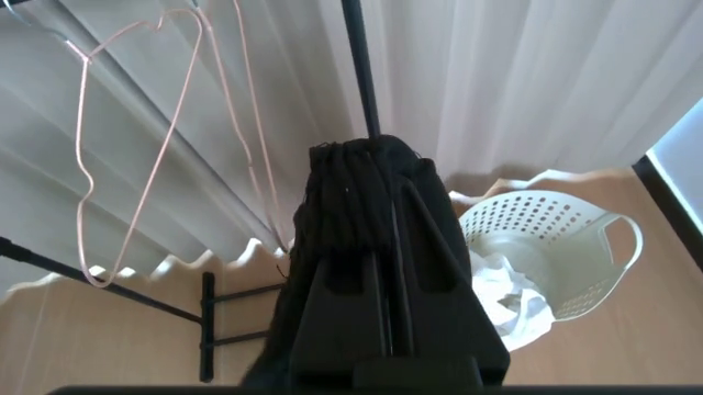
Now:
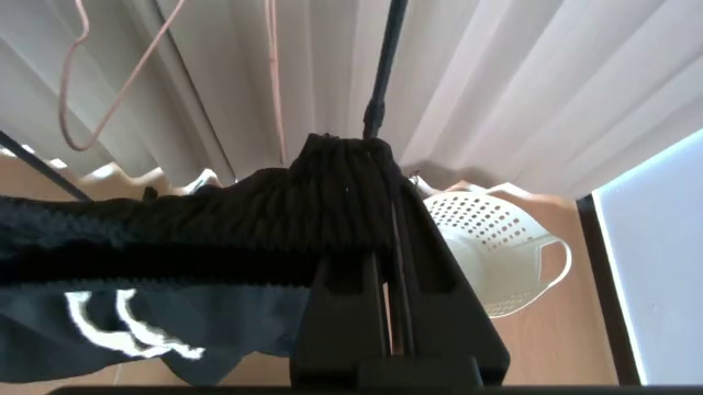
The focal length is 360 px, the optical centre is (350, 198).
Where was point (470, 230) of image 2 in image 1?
[523, 229]
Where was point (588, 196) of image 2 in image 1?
[643, 158]
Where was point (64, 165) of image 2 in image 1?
[132, 271]
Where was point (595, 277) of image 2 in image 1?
[683, 242]
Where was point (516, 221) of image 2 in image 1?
[567, 207]
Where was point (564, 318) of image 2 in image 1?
[660, 297]
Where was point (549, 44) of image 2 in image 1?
[538, 27]
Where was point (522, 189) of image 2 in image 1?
[566, 172]
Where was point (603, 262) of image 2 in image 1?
[686, 224]
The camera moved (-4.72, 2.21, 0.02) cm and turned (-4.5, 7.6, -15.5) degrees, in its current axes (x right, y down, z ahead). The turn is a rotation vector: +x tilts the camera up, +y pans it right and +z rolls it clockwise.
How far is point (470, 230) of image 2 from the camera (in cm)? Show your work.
In image 1: (523, 229)
Lens distortion: small
Without the rotation = (523, 229) rotated by (4.5, -7.6, 15.5) degrees = (457, 236)
Disparity in x = 457 - 470 = -13 px
Pixels from centre = 457 - 350 = 107 px
Depth = (focal length * move right - pixels from centre * move ahead) / disparity = (360 * (-4.72) - 107 * 0.02) / (-13) = (-1699.2 - 2.14) / (-13) = -1701.34 / (-13) = 130.9 cm
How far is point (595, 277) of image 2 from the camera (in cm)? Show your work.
In image 1: (683, 242)
Lens distortion: small
Without the rotation = (683, 242) rotated by (4.5, -7.6, 15.5) degrees = (583, 282)
Disparity in x = 583 - 595 = -12 px
Pixels from centre = 583 - 350 = 233 px
Depth = (focal length * move right - pixels from centre * move ahead) / disparity = (360 * (-4.72) - 233 * 0.02) / (-12) = (-1699.2 - 4.66) / (-12) = -1703.86 / (-12) = 142.0 cm
